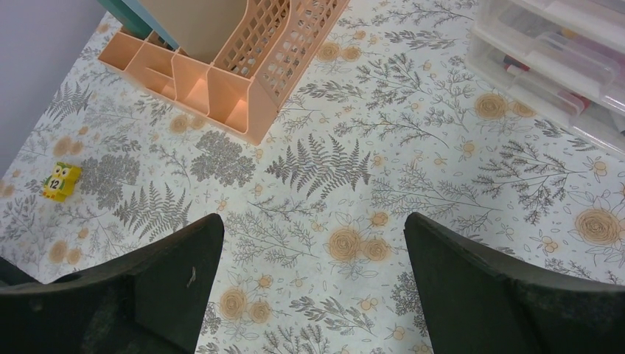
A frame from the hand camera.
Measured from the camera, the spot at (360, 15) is 53.1 centimeters away.
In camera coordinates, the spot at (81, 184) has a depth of 58.7 centimeters.
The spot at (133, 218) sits 52.6 centimeters from the camera.
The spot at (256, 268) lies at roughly 43.8 centimeters from the camera.
